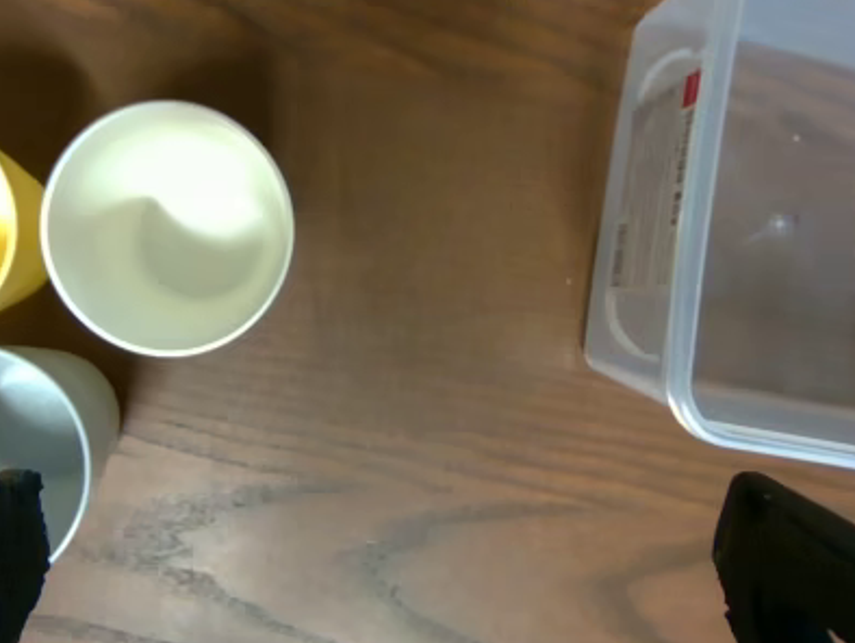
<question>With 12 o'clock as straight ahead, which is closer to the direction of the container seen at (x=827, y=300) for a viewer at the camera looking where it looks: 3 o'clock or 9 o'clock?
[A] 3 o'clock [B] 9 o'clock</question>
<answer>A</answer>
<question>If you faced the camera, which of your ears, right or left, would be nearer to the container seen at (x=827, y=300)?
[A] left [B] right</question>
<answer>A</answer>
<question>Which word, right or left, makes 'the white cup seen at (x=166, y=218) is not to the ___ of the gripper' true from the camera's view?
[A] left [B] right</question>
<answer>B</answer>
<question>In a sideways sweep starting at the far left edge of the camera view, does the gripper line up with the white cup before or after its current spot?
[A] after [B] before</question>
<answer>B</answer>
